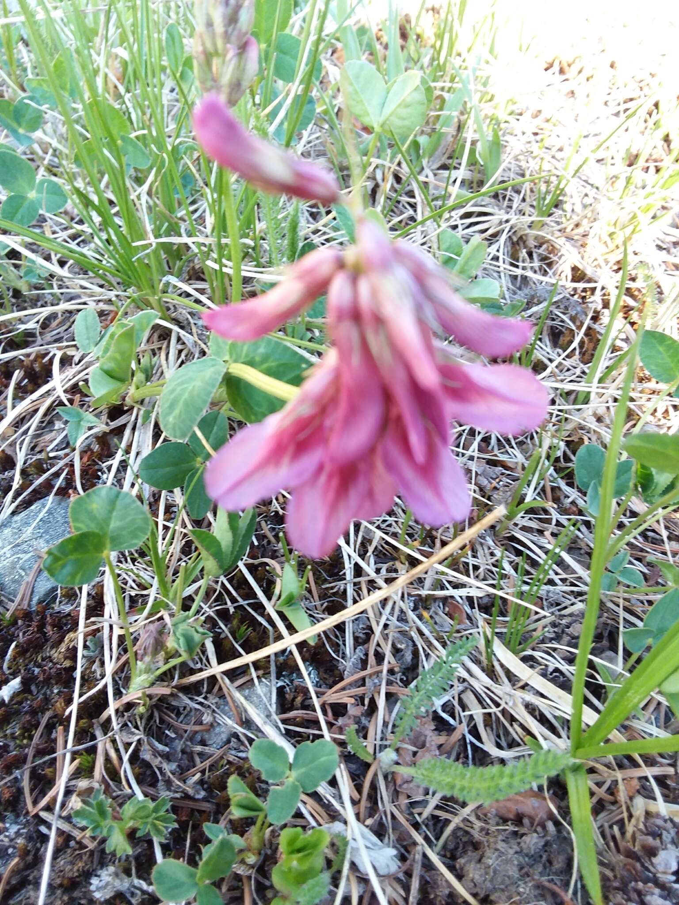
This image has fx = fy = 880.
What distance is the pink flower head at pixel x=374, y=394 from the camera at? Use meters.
0.096

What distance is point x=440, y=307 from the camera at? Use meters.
0.099

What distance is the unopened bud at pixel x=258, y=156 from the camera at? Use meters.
0.089

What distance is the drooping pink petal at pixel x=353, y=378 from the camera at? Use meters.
0.094

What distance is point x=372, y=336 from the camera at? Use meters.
0.093

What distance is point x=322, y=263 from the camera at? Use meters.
0.095

